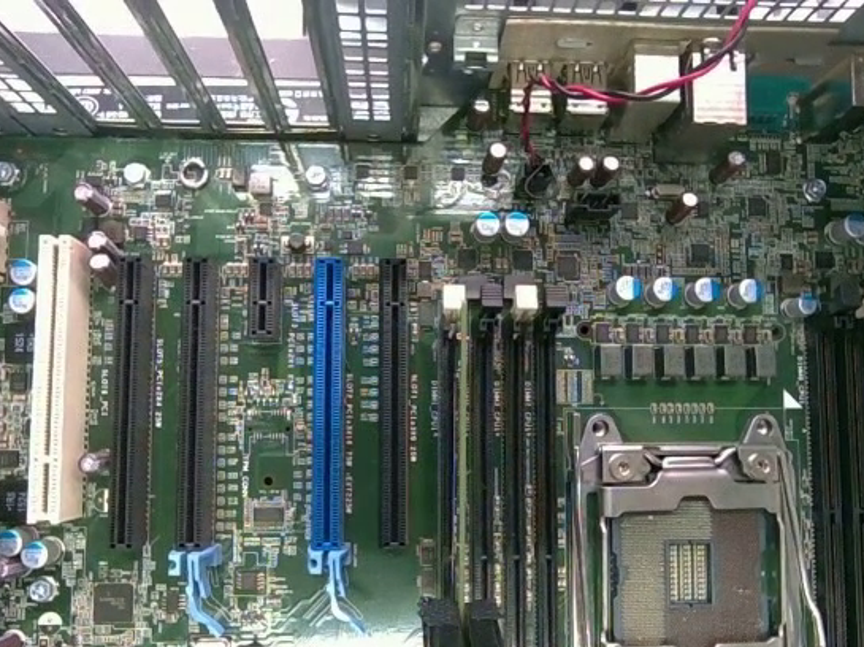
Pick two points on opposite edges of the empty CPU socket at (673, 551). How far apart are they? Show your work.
Real size ~ 7.8 cm
Endpoints: (571, 551), (802, 551)
Size in pixels = 802 - 571 = 231 px
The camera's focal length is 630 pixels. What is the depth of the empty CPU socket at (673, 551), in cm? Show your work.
Depth = focal length * real size / size in pixels = 630 * 7.8 / 231 = 21.3 cm
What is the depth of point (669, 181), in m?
0.215
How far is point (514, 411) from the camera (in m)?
0.205
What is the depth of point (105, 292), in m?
0.201
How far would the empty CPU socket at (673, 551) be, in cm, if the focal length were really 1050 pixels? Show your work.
Depth = focal length * real size / size in pixels = 1050 * 7.8 / 231 = 35.5 cm
